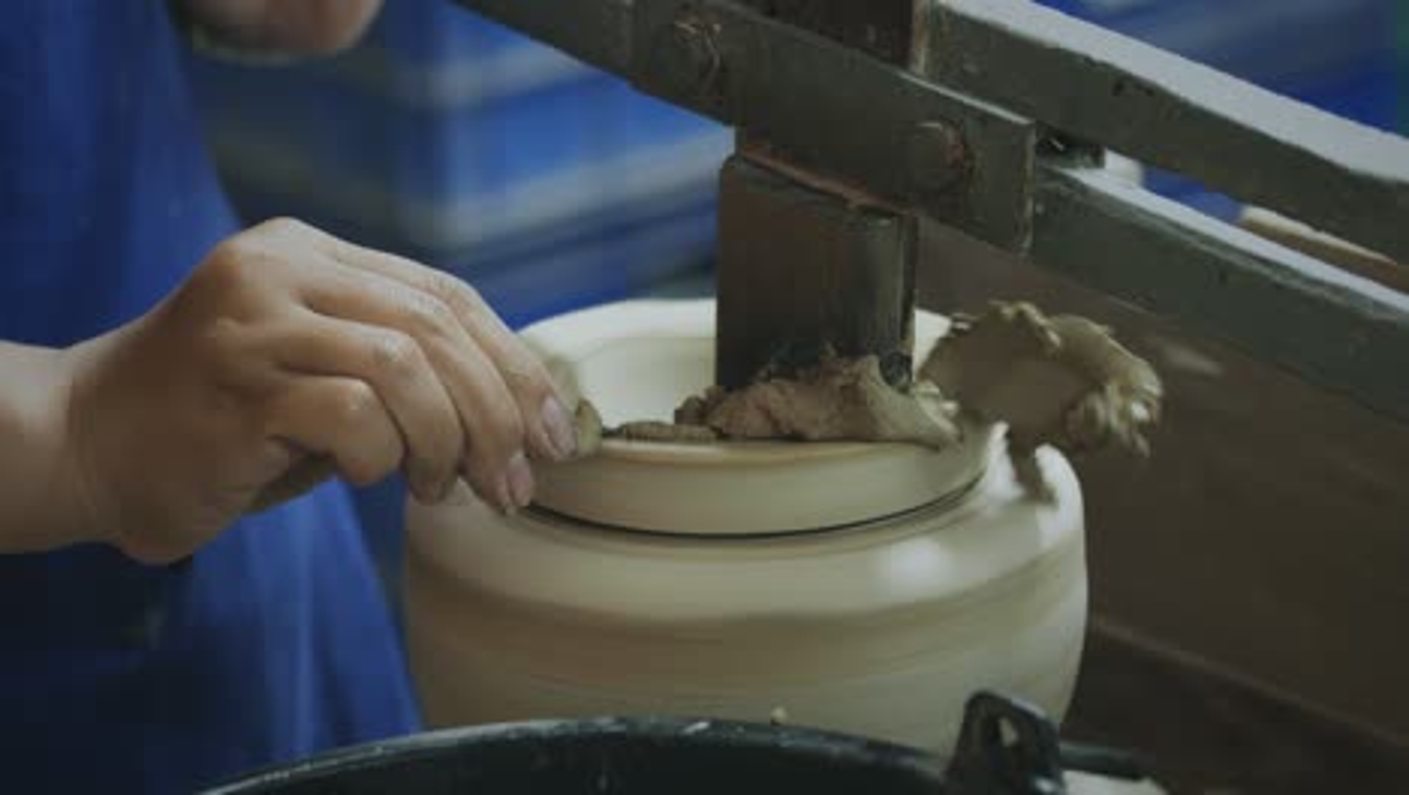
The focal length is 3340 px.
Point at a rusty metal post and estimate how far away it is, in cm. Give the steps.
Location: (808, 275)
Edges: (721, 206), (910, 356)
Size in the image = √((910 - 721)² + (356 - 206)²) = 241 px
True size ≈ 7.7 cm
Distance from the camera = focal length · true size / size in the image = 3340 · 7.7 / 241 = 106.7 cm
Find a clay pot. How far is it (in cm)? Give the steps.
Location: (748, 567)
Edges: (410, 555), (1085, 579)
Size in the image = √((1085 - 410)² + (579 - 555)²) = 675 px
True size ≈ 20.6 cm
Distance from the camera = focal length · true size / size in the image = 3340 · 20.6 / 675 = 101.9 cm
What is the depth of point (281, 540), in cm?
131.2
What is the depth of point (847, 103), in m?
1.02
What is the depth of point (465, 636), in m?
1.03
